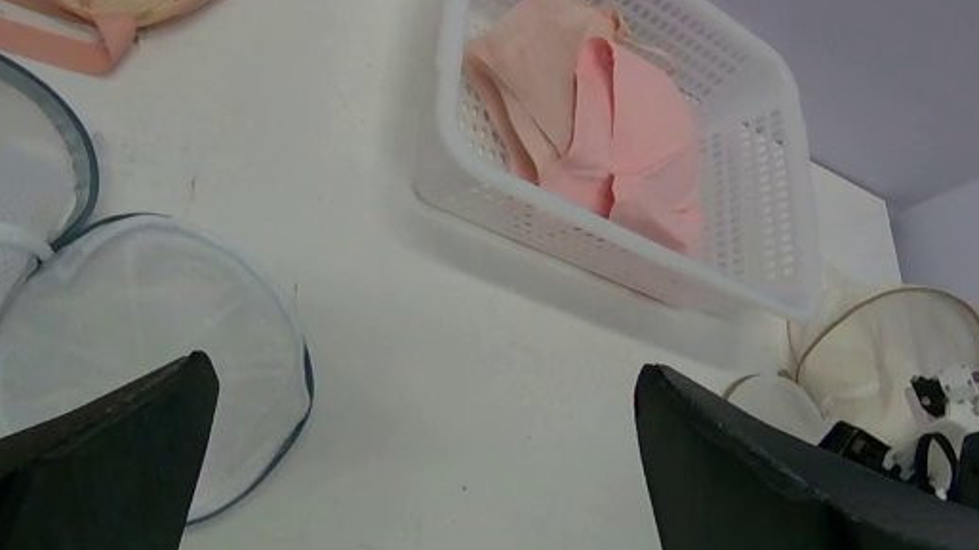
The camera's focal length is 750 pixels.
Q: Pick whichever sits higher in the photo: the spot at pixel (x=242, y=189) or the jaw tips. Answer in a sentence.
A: In the photo, the spot at pixel (x=242, y=189) appears higher than the jaw tips.
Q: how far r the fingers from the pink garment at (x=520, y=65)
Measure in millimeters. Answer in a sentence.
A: The distance from the fingertips to the pink garment at (x=520, y=65) is 437mm.
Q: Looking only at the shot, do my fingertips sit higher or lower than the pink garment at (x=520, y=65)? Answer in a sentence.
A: In the shot, the fingertips appear lower than the pink garment at (x=520, y=65).
